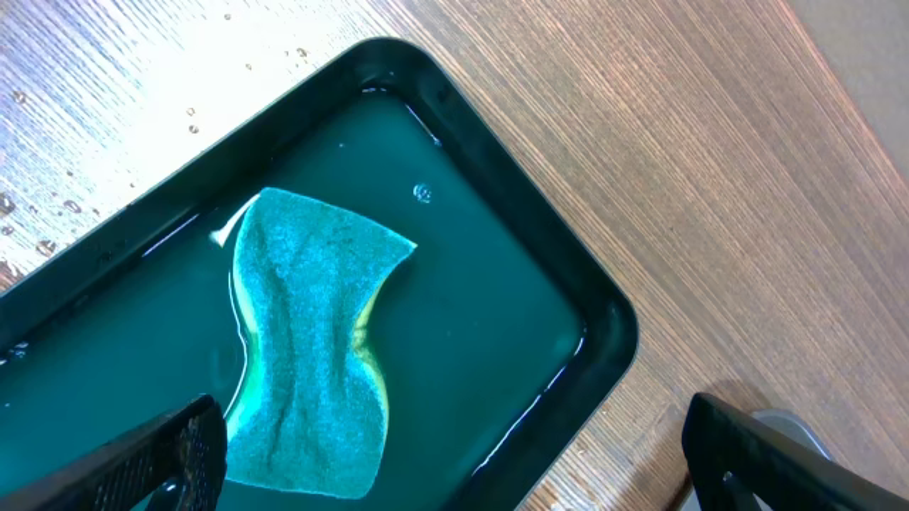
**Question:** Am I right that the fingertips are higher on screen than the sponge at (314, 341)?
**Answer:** no

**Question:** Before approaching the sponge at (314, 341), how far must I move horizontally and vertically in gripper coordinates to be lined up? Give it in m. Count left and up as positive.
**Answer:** +0.053, -0.035

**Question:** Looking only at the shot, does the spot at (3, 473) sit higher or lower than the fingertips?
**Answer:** lower

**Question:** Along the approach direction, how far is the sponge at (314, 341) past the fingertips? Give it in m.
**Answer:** 0.074

